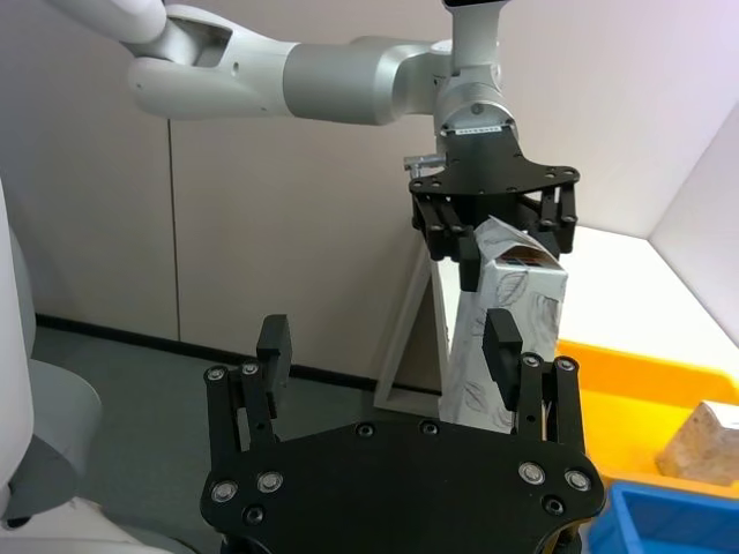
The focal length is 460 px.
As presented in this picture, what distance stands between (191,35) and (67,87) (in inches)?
25.15

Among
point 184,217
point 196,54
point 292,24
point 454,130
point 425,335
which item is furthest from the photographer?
point 425,335

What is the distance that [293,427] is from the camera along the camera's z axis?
127.1 centimetres

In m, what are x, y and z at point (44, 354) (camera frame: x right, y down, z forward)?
(-0.960, 0.234, 1.319)

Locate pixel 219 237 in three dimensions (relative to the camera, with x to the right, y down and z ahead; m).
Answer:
(-0.371, -0.093, 1.111)

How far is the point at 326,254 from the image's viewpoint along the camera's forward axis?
1.115 metres

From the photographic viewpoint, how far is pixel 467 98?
0.312m

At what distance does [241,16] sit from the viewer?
845mm

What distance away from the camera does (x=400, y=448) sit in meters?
0.120

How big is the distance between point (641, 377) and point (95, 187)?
46.01 inches

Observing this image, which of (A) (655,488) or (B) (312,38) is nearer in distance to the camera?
(A) (655,488)

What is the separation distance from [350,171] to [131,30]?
578mm

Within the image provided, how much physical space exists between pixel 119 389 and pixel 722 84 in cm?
156.6

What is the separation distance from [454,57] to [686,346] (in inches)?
25.71

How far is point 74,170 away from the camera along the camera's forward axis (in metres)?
1.041

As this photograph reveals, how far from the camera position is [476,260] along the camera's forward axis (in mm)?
192

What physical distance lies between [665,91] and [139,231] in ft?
3.934

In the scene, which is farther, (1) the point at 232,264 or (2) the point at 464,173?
(1) the point at 232,264

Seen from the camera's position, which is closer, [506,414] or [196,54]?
[506,414]

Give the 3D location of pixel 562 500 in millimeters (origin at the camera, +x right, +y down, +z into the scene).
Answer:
(45, 53, 106)

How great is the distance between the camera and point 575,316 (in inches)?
29.43

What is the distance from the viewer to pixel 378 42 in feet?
1.416

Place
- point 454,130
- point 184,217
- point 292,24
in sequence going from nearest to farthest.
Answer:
1. point 454,130
2. point 292,24
3. point 184,217
